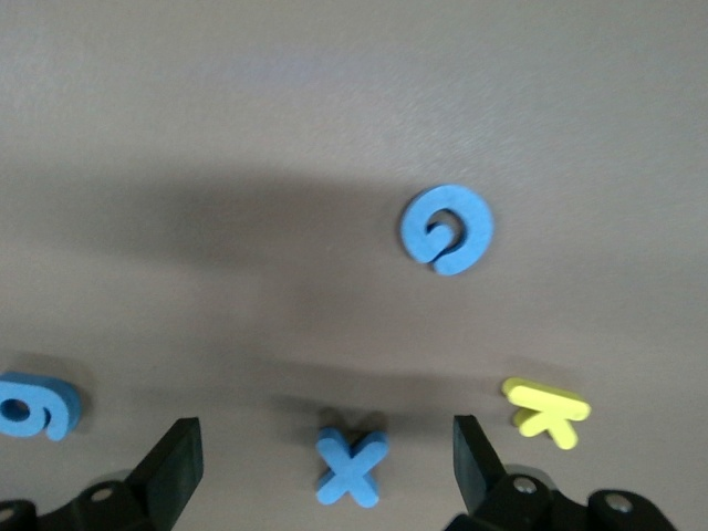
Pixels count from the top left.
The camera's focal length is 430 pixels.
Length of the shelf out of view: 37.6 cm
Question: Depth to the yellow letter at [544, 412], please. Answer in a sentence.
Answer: The distance between the lens and the yellow letter at [544, 412] is 16.6 cm.

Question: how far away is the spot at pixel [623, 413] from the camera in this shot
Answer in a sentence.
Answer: The scene depth at the spot at pixel [623, 413] is 17.5 cm.

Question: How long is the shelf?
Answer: The shelf is 37.6 cm long.

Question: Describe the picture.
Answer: Several blue and yellow letter- or number-shaped pieces lie scattered on a plain greyish surface, with two black gripper fingers at the bottom edge.

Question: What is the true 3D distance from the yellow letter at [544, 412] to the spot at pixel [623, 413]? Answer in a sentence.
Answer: From the yellow letter at [544, 412] to the spot at pixel [623, 413] it is 3.7 cm.

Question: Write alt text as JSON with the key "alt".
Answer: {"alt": "Blue and yellow character-shaped pieces on a plain grey surface, seen above a black robot gripper"}

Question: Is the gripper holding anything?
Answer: No, the gripper is open and isn't holding anything.

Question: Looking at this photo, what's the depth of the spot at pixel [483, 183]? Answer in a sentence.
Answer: The distance between the lens and the spot at pixel [483, 183] is 15.6 cm.

